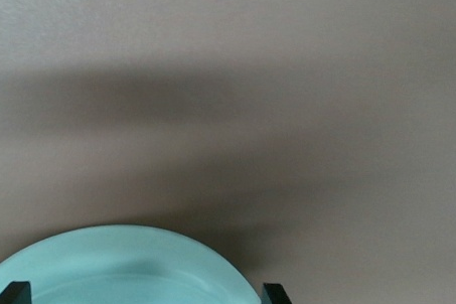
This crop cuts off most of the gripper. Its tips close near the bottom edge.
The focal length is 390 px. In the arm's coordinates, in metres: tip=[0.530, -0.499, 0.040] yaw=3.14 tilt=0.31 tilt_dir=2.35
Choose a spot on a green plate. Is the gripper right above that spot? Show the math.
Green plate: at (138, 301)
Where the gripper would land: (138, 257)
Offset right in the picture ≈ -0.002 m
Offset up in the picture ≈ -0.024 m
Picture right, in the arm's axes = (cos(yaw), sin(yaw)) = (cos(3.14), sin(3.14)) = (-1.000, 0.002)
Picture up, in the arm's axes = (-sin(yaw), cos(yaw)) = (-0.002, -1.000)
Move = offset right × picture right + offset up × picture up = -0.002 × (-1.000, 0.002) + (-0.024) × (-0.002, -1.000) = (0.002, 0.024) m
Goal = tip + move = (0.530, -0.499) + (0.002, 0.024) = (0.532, -0.475) m
Length of the move = √(0.002² + 0.024²) = 0.024 m
Lined up (within 0.02 m)? 0.024 ≥ 0.02, so no
